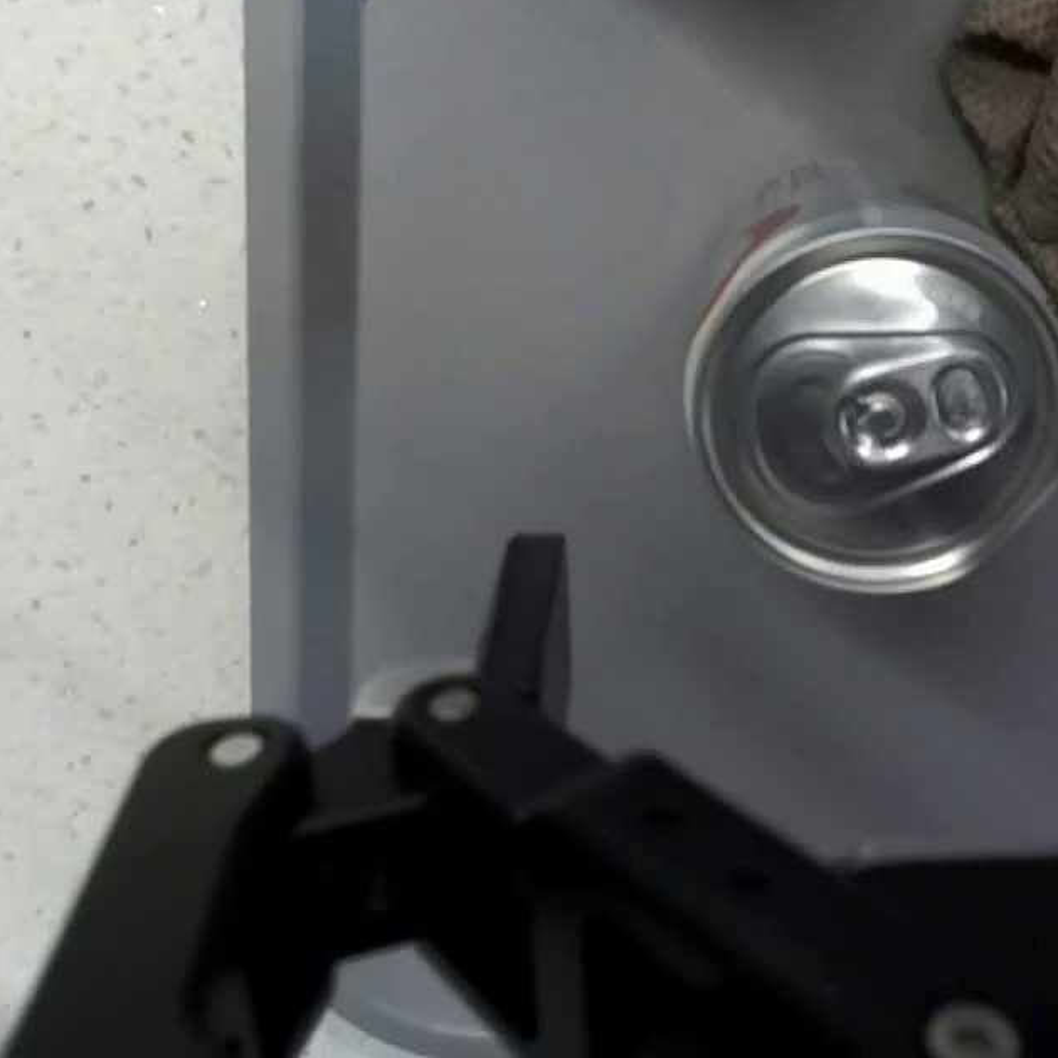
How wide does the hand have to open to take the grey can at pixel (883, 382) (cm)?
About 5.6 cm
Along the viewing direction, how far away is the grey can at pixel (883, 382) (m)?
About 0.172 m
